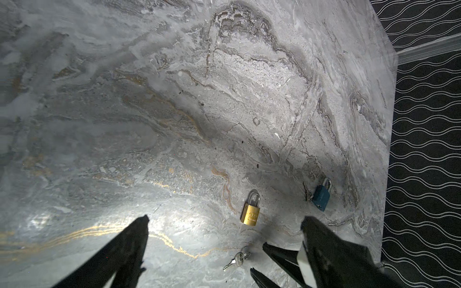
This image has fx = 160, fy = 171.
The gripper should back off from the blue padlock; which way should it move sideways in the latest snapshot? left
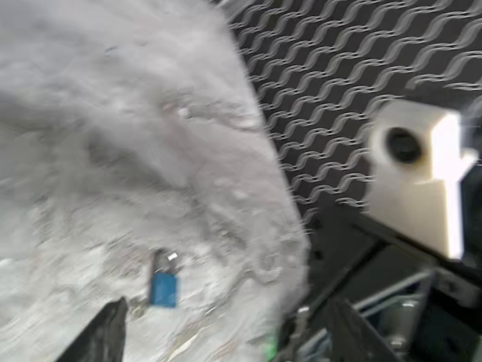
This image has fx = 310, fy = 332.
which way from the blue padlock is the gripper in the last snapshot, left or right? right
